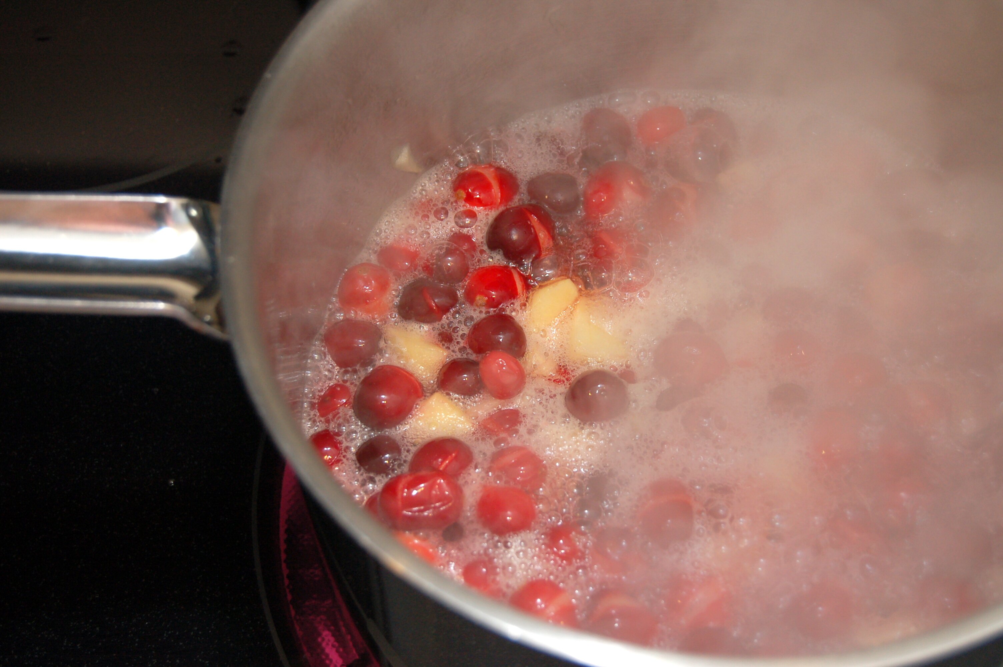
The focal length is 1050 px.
true length of the red cranberry at pixel (x=420, y=501): 1.8 cm.
required jaw opening for the diced apple piece at pixel (x=438, y=418): 1.5 cm.
the dark purple cranberry at pixel (x=522, y=233) measured width: 1.4 cm.
dist the diced apple piece at pixel (x=438, y=418) to the dark purple cranberry at pixel (x=522, y=233): 5.3 cm.
